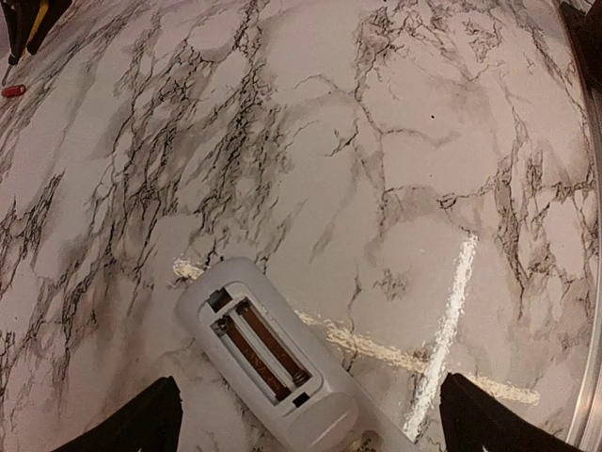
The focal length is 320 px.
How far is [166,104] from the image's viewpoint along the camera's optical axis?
20.0 centimetres

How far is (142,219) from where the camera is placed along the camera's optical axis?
0.562ft

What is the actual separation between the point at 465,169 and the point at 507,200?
0.034m

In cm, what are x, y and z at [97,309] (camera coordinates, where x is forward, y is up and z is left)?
(15.4, -4.4, 12.1)

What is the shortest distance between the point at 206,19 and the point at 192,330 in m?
0.262

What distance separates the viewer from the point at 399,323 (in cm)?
15.1

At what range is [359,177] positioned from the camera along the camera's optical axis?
17.8cm

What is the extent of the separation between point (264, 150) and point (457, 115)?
134 millimetres

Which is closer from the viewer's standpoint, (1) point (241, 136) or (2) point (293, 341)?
(2) point (293, 341)

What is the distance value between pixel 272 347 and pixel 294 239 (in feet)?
0.191

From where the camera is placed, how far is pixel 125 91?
20.8cm

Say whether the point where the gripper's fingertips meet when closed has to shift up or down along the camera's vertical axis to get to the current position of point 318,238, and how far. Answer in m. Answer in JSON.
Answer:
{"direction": "up", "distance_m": 0.050}

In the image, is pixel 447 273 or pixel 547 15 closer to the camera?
pixel 447 273

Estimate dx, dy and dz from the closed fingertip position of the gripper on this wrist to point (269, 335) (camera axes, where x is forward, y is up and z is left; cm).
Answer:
(3.9, 0.9, 1.7)

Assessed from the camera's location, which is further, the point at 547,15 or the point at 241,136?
the point at 547,15

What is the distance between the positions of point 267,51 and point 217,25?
66 mm

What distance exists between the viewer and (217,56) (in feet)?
0.708

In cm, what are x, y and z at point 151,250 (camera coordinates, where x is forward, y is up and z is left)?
(16.5, -1.0, 8.7)

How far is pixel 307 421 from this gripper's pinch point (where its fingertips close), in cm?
3.5

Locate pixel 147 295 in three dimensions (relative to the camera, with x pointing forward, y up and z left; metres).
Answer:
(0.157, -0.034, 0.087)

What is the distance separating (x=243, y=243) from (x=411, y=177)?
0.103 metres

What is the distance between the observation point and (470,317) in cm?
15.0

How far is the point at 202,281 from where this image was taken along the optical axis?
14.3 centimetres

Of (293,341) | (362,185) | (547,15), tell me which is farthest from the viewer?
(547,15)

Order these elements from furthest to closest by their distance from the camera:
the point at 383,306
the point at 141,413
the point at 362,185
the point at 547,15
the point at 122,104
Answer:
1. the point at 547,15
2. the point at 122,104
3. the point at 362,185
4. the point at 383,306
5. the point at 141,413

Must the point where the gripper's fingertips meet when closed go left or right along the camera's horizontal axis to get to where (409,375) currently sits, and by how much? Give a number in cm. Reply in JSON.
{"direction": "right", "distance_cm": 5.0}

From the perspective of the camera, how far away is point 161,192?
177 millimetres
